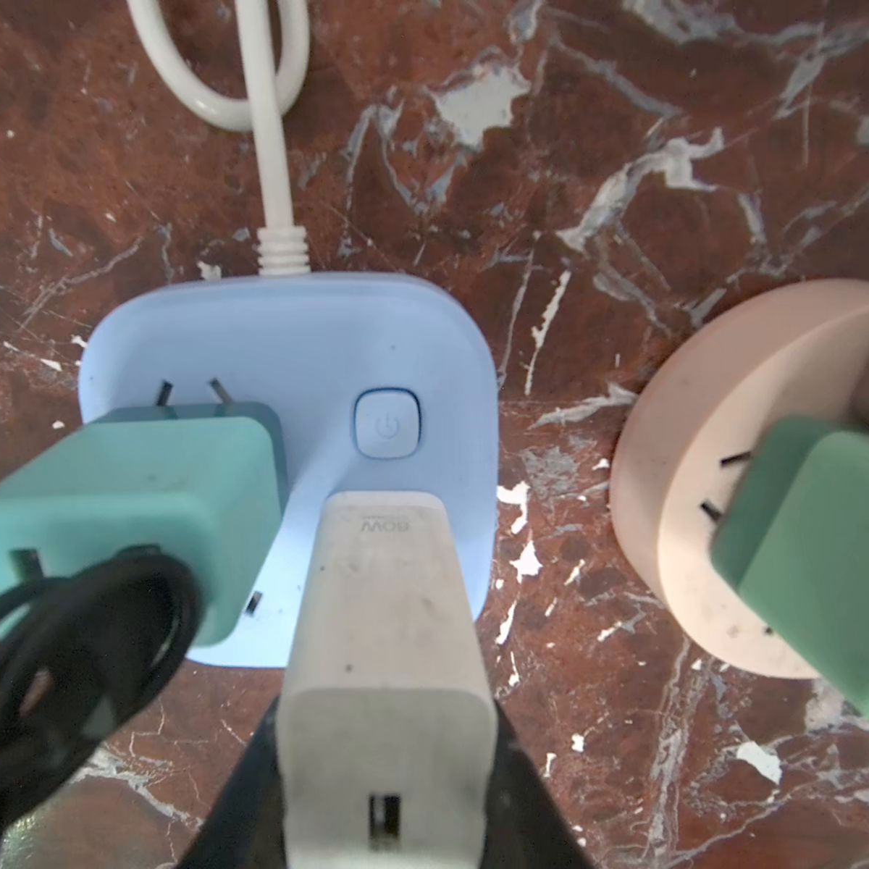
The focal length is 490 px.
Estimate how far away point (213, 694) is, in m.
0.182
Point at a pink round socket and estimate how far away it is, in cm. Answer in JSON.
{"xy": [693, 466], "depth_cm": 11.9}
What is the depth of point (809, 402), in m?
0.111
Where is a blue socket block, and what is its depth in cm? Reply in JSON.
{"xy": [302, 353], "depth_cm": 10.8}
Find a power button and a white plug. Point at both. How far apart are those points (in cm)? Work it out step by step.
Power button: at (387, 433), depth ≈ 11.3 cm
White plug: at (389, 639), depth ≈ 7.3 cm
Offset across the image ≈ 2.9 cm
Depth offset = 11.3 − 7.3 = 4.0 cm
Distance = √(offset across the image² + depth offset²) = √(2.9² + 4.0²) = 4.9 cm
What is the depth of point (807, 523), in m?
0.100
